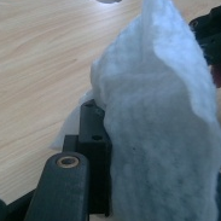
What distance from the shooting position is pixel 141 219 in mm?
69

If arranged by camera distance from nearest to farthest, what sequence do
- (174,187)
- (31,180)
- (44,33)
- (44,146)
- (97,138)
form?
(174,187) → (97,138) → (31,180) → (44,146) → (44,33)

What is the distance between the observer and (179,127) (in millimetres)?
62

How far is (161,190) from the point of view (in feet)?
0.21

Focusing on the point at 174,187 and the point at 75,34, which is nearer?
the point at 174,187

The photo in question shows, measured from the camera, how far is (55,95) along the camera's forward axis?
27.0cm

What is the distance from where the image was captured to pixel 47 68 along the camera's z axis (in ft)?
0.97

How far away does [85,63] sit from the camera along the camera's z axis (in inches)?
12.19

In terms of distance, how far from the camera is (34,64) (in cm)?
29.9

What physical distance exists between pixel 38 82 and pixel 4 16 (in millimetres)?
151

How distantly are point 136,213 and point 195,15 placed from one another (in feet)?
1.32

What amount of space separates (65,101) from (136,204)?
0.20 m

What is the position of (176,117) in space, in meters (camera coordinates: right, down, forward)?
(0.015, 0.002, 0.063)

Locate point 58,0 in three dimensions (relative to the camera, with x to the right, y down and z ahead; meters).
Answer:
(-0.082, -0.173, 0.405)

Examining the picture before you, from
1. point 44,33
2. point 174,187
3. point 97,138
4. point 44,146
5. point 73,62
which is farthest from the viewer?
point 44,33

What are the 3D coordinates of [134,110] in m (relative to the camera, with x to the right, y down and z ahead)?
(0.006, 0.000, 0.073)

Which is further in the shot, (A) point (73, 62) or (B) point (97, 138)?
(A) point (73, 62)

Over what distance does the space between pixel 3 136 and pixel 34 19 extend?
8.00 inches

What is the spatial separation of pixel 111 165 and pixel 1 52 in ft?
0.90

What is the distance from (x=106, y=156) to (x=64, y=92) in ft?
0.66

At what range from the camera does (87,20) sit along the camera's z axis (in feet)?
1.22

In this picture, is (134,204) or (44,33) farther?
(44,33)

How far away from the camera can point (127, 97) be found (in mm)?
77
